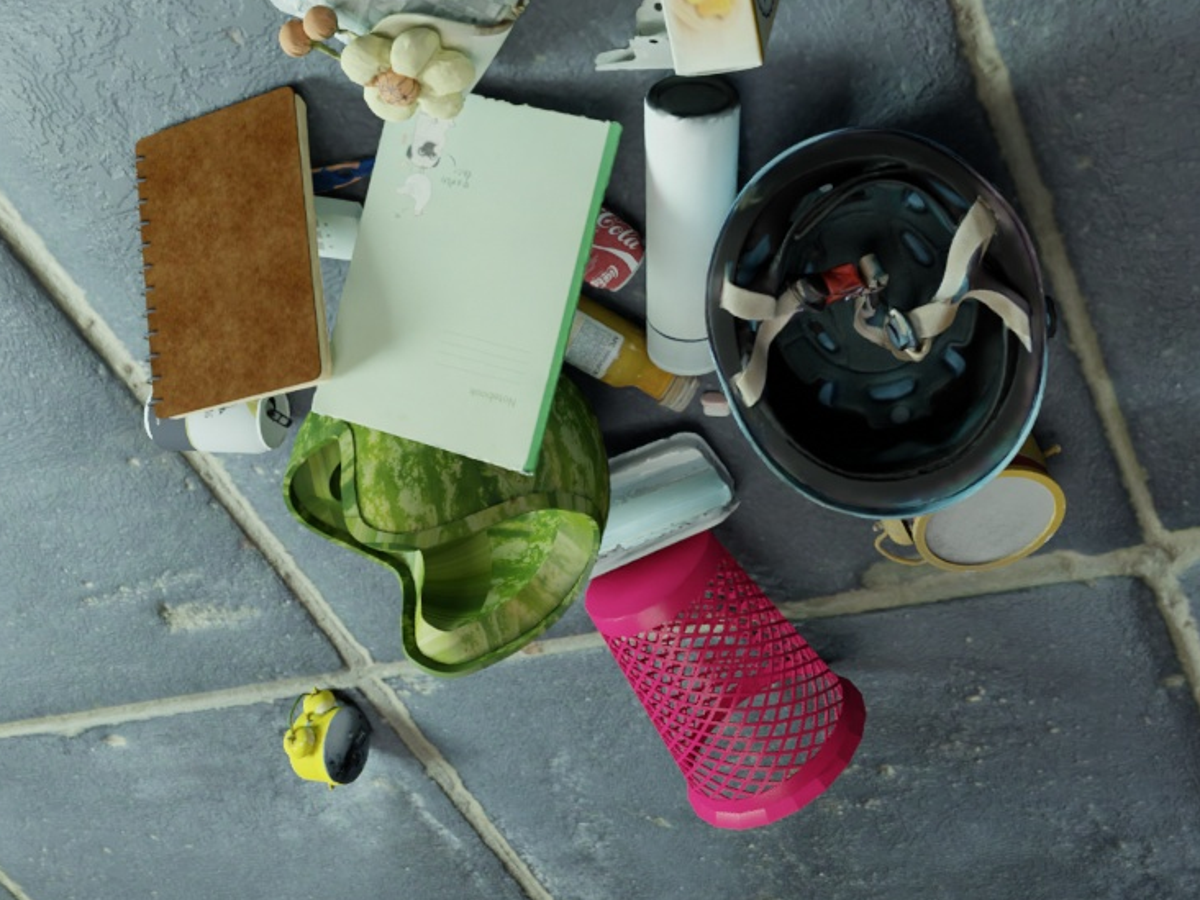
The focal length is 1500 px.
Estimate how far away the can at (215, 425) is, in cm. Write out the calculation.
Edges: (142, 421), (308, 409)
Physical size parallel to the image plane ≈ 14.7 cm
Size in pixels = √((308 − 142)² + (421 − 409)²) = 166 px
Depth = focal length × physical size / size in pixels = 1500 × 14.7 / 166 = 132.8 cm
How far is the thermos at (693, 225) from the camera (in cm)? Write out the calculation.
Edges: (691, 77), (691, 376)
Physical size parallel to the image plane ≈ 21.8 cm
Size in pixels = 376 − 77 = 299 px
Depth = focal length × physical size / size in pixels = 1500 × 21.8 / 299 = 109.4 cm
